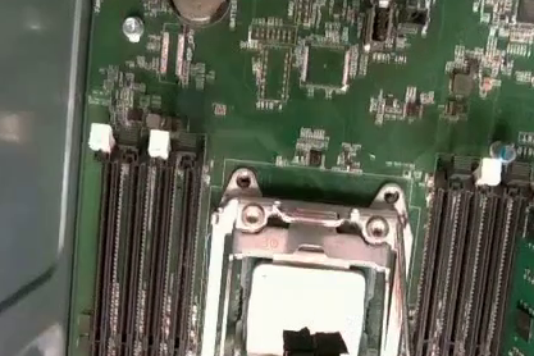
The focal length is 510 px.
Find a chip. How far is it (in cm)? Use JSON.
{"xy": [302, 301], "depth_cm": 18.6}
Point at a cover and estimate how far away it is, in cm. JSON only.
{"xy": [309, 224], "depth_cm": 18.7}
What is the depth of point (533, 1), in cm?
18.5
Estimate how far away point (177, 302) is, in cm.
19.4
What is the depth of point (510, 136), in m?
0.190
